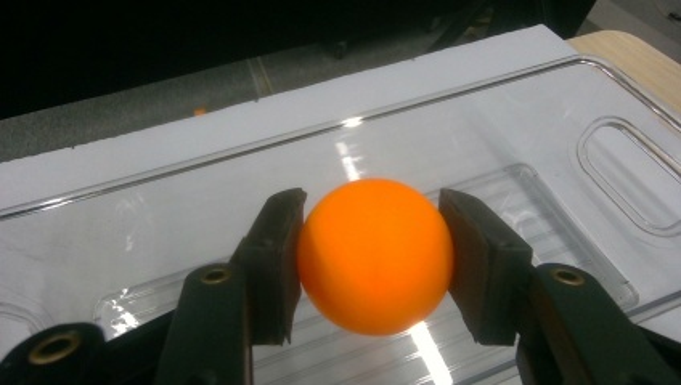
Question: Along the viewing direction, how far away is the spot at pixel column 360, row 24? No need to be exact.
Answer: 49 inches

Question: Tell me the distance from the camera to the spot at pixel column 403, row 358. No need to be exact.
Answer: 6 inches

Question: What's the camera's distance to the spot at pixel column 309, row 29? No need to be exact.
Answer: 47 inches

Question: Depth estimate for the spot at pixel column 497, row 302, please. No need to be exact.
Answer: 3 inches

